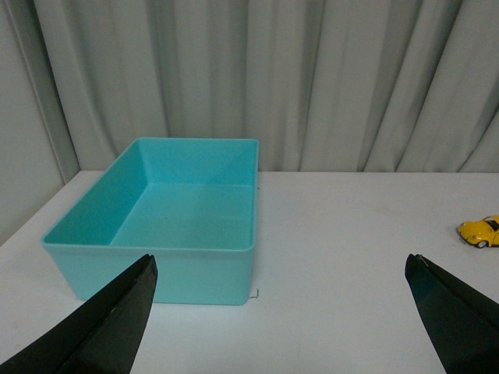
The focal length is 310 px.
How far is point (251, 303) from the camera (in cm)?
39.4
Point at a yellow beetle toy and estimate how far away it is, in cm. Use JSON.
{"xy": [480, 232], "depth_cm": 47.3}
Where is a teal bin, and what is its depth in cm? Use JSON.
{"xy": [201, 276], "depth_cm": 34.3}
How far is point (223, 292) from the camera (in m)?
0.363
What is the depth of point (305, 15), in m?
0.495
